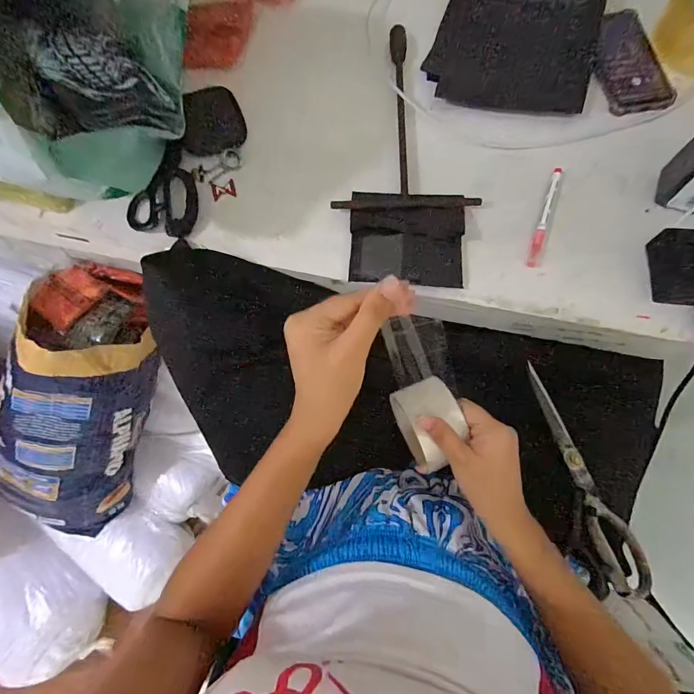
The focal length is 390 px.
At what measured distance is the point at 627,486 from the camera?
479 mm

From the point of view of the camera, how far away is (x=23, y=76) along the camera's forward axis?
404mm

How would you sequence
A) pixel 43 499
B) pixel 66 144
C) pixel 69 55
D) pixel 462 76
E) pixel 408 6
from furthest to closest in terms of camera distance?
pixel 43 499, pixel 408 6, pixel 462 76, pixel 69 55, pixel 66 144

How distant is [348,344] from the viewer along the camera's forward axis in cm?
26.7

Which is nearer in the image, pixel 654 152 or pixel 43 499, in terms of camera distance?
pixel 654 152

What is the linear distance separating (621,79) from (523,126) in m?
0.14

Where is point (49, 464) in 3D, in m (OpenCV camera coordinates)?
(-0.630, 0.249, 0.828)

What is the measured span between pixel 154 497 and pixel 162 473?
0.216 feet

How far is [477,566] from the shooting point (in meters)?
0.34

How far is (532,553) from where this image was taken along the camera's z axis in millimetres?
330

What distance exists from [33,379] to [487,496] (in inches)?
31.78

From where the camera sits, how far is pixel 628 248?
46.1 centimetres

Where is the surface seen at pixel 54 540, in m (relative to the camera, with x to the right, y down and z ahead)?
(-0.800, 0.529, 1.070)

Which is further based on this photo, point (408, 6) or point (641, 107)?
point (408, 6)

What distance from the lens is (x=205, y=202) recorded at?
0.51 metres

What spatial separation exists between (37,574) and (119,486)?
1.137ft

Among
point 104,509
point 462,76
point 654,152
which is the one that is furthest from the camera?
point 104,509

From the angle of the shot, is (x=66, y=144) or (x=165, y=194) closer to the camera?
(x=66, y=144)

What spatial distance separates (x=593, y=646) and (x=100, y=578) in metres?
1.21

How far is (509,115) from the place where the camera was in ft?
1.72

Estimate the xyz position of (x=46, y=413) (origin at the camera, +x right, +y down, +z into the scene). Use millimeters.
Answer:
(-593, 131, 773)

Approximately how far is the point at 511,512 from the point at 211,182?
516 mm

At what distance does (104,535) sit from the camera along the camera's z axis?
1077 millimetres
